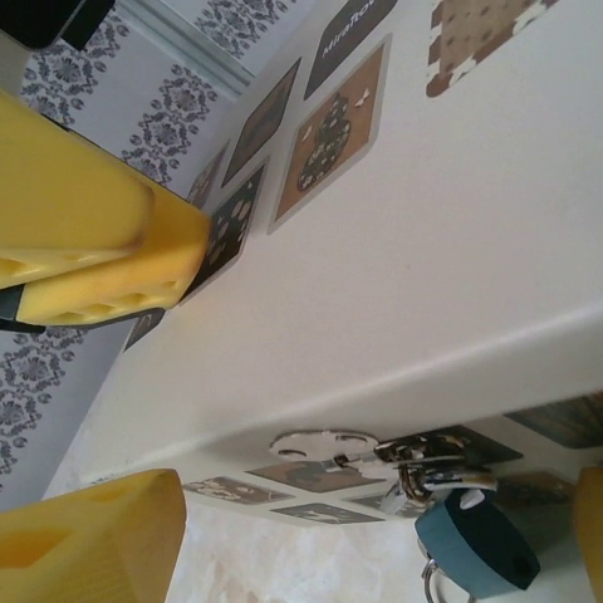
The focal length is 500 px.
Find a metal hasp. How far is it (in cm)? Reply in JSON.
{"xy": [408, 455], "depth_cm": 8.4}
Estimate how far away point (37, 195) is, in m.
0.094
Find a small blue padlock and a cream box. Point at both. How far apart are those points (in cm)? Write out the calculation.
Small blue padlock: pixel (475, 543), depth ≈ 10.8 cm
Cream box: pixel (503, 214), depth ≈ 5.7 cm
Gap across the image ≈ 6.3 cm
Depth gap = 10.8 - 5.7 = 5.1 cm
Straight-line distance = sqrt(gap across the image^2 + depth gap^2) = sqrt(6.3^2 + 5.1^2) = 8.1 cm
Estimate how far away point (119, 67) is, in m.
0.654
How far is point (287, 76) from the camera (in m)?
0.173
